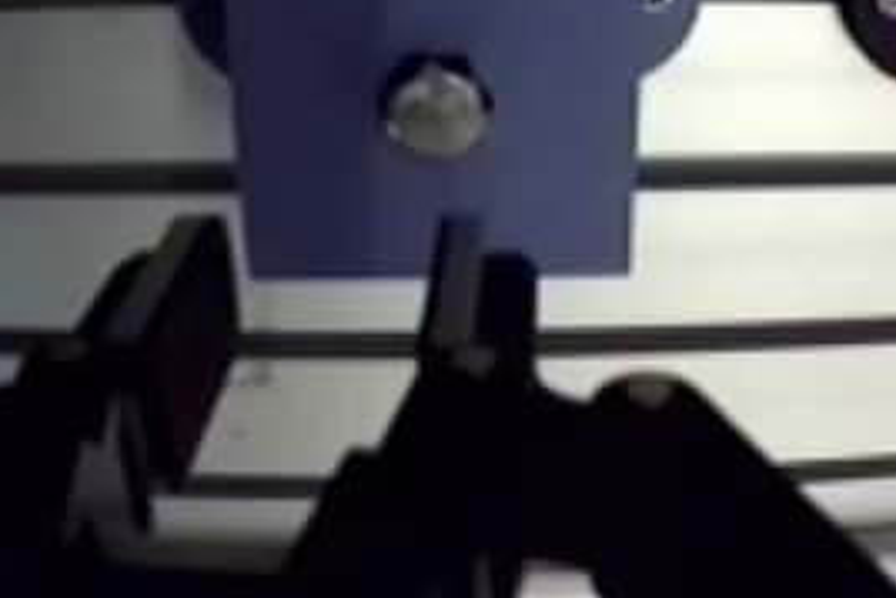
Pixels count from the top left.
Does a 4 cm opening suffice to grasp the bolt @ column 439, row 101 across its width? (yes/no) yes
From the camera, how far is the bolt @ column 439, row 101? 22.4 cm.
